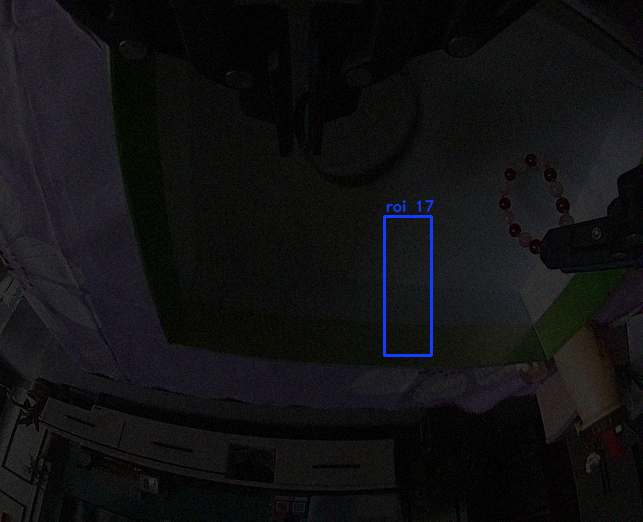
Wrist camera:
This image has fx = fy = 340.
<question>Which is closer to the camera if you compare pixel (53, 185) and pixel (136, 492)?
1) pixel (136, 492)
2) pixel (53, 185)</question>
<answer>2) pixel (53, 185)</answer>
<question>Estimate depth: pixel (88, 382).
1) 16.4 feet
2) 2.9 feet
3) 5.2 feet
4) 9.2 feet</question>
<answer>3) 5.2 feet</answer>
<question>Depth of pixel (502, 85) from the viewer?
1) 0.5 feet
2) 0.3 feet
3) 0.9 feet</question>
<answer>1) 0.5 feet</answer>
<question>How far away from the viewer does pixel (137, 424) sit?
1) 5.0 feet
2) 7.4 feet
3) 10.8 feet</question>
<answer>1) 5.0 feet</answer>
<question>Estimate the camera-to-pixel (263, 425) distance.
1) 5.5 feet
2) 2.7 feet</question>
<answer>1) 5.5 feet</answer>
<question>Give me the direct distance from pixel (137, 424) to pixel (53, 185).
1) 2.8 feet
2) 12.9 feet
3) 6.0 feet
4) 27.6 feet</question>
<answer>3) 6.0 feet</answer>
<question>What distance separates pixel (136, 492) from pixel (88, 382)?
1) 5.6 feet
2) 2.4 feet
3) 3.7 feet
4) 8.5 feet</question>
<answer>2) 2.4 feet</answer>
